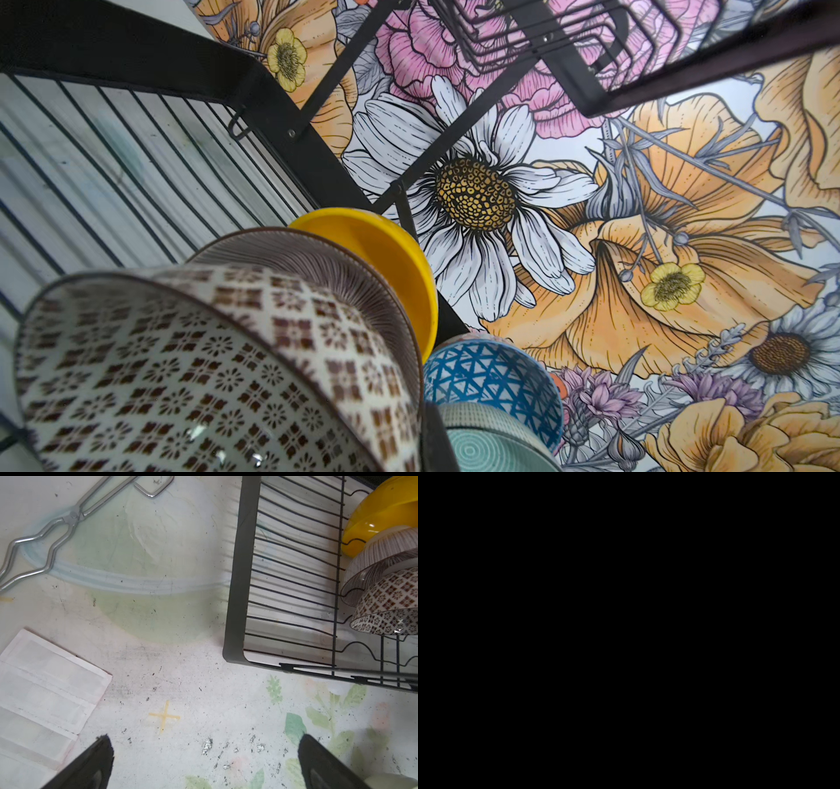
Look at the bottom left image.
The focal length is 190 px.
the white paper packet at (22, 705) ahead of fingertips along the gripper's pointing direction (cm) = 7
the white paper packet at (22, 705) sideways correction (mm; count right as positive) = -164
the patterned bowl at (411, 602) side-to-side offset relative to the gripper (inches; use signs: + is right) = 8
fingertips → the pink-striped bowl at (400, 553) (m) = 0.26
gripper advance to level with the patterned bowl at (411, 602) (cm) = 11
